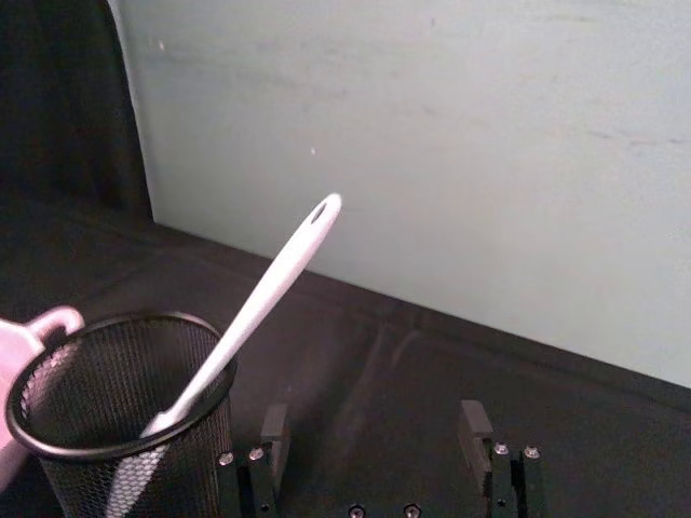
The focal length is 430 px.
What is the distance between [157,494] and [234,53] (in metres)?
0.727

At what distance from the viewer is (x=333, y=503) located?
25.2cm

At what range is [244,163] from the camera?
820 millimetres

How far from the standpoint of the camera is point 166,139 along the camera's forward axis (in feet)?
2.881

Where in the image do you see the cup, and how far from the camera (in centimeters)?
(120,433), 23.0 centimeters

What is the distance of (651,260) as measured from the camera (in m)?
0.595

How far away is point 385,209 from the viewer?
735mm

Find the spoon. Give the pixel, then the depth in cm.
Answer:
[265, 297], 18.0 cm

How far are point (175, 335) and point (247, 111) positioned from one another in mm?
630

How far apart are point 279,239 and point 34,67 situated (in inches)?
20.96

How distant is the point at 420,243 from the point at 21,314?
558 millimetres

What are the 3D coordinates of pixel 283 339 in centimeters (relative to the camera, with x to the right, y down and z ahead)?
(-5.3, 6.9, 36.6)

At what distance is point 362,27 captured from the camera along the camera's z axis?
625mm

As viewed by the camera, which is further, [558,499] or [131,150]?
[131,150]

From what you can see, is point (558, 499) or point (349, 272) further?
point (349, 272)

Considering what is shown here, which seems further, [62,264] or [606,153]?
[606,153]

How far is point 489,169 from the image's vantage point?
636 mm

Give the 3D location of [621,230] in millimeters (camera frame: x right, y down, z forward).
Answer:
(390, -41, 595)

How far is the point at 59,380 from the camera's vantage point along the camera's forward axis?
19.5 cm
